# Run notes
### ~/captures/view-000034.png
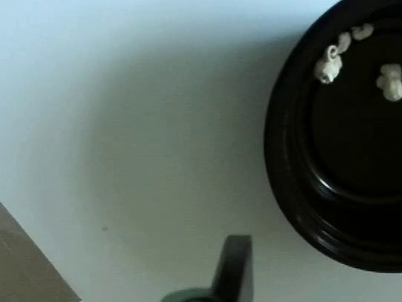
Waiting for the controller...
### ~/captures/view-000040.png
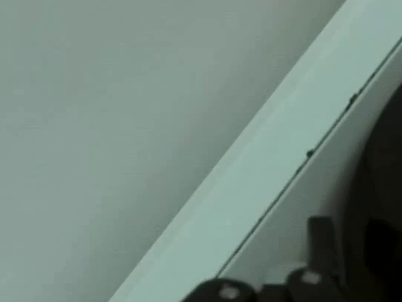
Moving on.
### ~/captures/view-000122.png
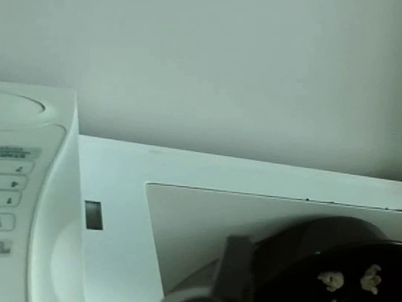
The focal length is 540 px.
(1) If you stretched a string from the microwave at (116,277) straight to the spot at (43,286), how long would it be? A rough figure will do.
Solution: 0.06m
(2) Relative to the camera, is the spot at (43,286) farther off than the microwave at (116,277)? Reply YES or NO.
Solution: NO
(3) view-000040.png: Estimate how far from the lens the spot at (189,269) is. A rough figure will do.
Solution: 0.18m
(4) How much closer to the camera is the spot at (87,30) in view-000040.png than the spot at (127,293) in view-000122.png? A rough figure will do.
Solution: 0.09m
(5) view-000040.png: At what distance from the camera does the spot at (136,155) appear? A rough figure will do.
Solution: 0.20m
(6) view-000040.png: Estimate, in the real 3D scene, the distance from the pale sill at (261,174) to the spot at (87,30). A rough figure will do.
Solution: 0.07m
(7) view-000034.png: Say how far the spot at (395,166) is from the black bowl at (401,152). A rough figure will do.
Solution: 0.01m
